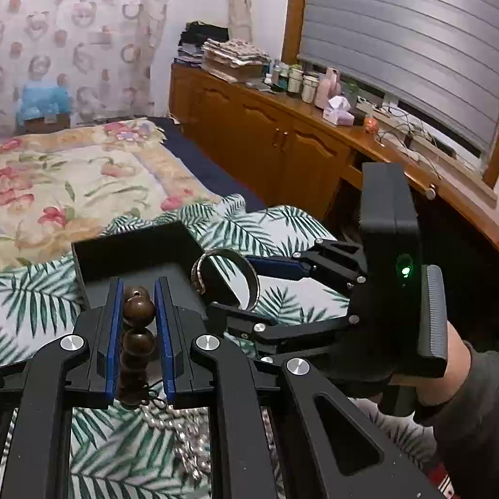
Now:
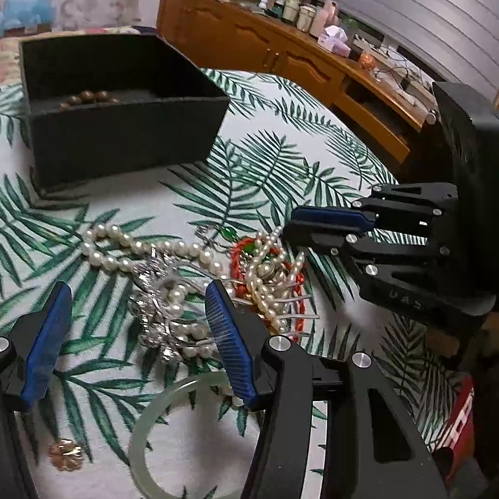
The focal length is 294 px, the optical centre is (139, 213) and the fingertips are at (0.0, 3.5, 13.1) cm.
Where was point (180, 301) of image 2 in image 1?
[203, 444]
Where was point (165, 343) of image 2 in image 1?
[195, 469]
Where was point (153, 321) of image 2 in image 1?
[187, 458]
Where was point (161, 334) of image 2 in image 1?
[192, 464]
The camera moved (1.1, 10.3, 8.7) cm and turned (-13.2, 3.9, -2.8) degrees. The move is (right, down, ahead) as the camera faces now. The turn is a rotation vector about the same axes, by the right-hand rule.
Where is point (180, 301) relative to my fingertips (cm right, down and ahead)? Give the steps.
In image 1: (203, 444)
Lens distortion: too large to triangulate
Depth ≈ 13.1 cm
Right of the camera ≈ 1.9 cm
Down from the camera ≈ 4.1 cm
Offset = (right, down, depth) - fingertips = (1.9, 4.1, 13.1) - (0.0, 3.5, 13.1) = (1.9, 0.6, 0.0) cm
Between the fingers? yes
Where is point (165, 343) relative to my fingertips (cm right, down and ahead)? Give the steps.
In image 1: (195, 469)
Lens distortion: too large to triangulate
Depth ≈ 11.5 cm
Right of the camera ≈ 1.1 cm
Down from the camera ≈ 5.5 cm
Offset = (right, down, depth) - fingertips = (1.1, 5.5, 11.5) - (0.0, 3.5, 13.1) = (1.1, 2.0, -1.6) cm
Between the fingers? maybe
